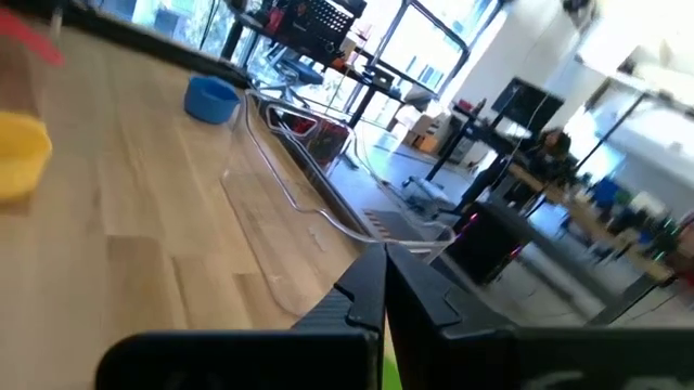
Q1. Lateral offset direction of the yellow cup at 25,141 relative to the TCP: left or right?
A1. left

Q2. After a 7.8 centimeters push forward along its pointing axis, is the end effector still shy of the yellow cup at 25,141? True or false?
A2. true

